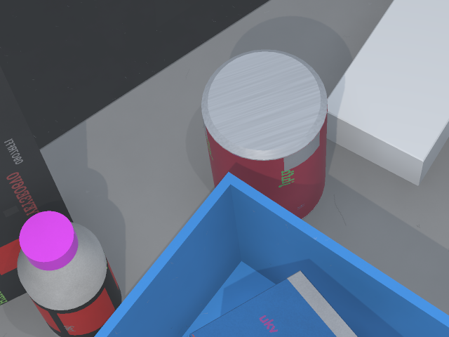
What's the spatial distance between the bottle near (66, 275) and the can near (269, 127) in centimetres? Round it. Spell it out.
fourteen centimetres
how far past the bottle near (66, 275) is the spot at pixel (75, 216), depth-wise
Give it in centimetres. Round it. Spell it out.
thirteen centimetres
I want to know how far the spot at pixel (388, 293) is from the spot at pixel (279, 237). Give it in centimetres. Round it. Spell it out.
eight centimetres
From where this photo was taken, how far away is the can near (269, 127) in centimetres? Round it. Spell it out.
sixty-six centimetres
